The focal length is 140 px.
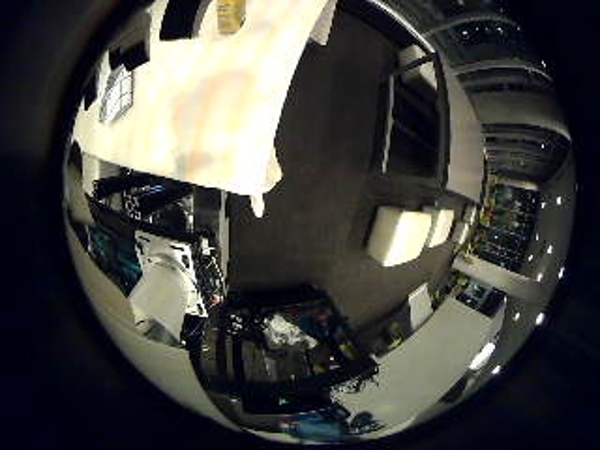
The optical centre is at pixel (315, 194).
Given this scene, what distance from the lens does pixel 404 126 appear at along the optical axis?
1066 mm

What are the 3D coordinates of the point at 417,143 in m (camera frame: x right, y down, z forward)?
(1.130, -0.491, 1.405)

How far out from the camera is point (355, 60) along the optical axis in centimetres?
99.5

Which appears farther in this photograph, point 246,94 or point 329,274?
point 329,274

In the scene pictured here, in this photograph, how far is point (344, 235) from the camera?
108.3cm

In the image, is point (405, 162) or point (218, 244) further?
point (405, 162)

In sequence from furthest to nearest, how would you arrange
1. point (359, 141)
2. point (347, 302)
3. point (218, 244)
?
point (347, 302), point (359, 141), point (218, 244)

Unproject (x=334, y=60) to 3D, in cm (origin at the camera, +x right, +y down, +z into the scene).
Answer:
(12.3, -102.8, 92.1)

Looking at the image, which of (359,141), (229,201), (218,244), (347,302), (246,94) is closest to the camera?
(246,94)

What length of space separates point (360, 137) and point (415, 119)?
3.037 ft

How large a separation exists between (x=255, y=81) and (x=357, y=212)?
1072mm

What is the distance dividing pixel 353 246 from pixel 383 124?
1106 mm

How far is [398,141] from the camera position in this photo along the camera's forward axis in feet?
4.164

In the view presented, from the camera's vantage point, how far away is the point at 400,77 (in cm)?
116.3

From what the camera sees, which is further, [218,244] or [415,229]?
[415,229]

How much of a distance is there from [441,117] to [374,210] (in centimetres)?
89.9

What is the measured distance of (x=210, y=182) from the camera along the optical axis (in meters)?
0.215

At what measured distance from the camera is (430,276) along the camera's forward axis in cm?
232.4

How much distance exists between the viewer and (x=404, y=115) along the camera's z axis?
4.184 feet

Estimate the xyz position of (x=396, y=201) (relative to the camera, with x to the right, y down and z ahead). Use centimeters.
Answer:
(76.5, 15.6, 130.4)

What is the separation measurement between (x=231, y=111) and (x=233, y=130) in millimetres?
37

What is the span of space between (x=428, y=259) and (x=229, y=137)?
126.04 inches

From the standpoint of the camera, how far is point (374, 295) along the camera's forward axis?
4.762ft
